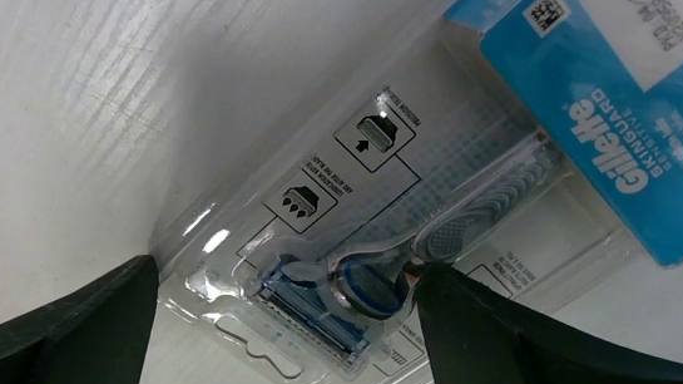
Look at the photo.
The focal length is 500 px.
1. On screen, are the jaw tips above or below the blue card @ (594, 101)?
below
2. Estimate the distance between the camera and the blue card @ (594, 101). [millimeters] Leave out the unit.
105
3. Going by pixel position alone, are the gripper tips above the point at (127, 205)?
no
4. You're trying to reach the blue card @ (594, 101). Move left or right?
right
